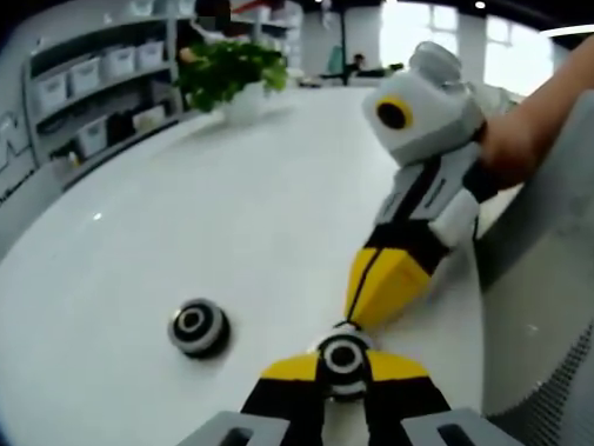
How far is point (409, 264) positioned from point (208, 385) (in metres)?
0.143

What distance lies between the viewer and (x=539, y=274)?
0.123m

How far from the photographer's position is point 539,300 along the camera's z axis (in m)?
0.114

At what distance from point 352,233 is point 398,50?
5.120m

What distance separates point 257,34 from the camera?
102.56 inches

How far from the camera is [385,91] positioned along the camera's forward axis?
13.7 cm

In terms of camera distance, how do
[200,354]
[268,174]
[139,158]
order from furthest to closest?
[139,158] > [268,174] > [200,354]

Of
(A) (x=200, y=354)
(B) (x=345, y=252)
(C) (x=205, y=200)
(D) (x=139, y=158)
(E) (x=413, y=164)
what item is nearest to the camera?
(A) (x=200, y=354)

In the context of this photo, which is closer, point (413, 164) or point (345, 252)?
point (413, 164)

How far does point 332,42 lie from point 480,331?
526.7cm

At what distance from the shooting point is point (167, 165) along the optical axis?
1.700ft

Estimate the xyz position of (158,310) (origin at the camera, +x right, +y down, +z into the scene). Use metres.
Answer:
(-0.122, 0.070, 0.182)

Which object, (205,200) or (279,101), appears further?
(279,101)

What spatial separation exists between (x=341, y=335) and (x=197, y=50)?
884mm

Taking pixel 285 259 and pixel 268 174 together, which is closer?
pixel 285 259

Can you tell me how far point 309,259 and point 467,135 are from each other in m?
0.154

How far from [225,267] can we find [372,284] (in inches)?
5.33

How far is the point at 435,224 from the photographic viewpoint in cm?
11.3

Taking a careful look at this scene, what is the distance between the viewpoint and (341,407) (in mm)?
107

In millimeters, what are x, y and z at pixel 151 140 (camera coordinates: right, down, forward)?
(-645, -359, 917)

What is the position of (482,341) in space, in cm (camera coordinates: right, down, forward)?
(12.0, 7.8, 11.7)

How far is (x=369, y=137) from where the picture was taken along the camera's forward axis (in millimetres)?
479

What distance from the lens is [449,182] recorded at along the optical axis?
4.75 inches
